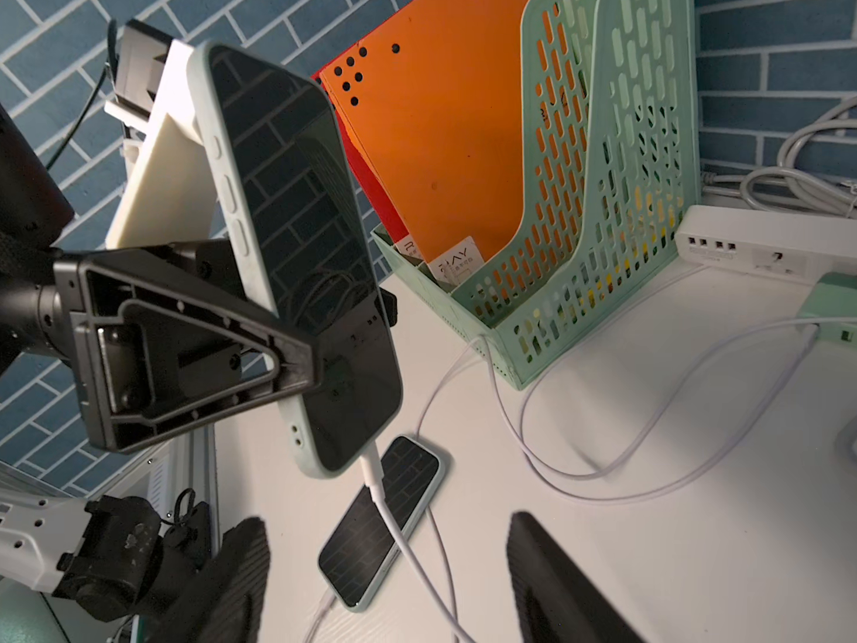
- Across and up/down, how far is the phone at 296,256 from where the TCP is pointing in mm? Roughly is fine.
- Slide 29 mm left and 41 mm up.
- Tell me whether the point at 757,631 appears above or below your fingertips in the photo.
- In the photo, the point at 757,631 is below the fingertips.
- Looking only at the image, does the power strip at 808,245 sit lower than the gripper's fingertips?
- No.
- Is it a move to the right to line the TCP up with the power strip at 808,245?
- yes
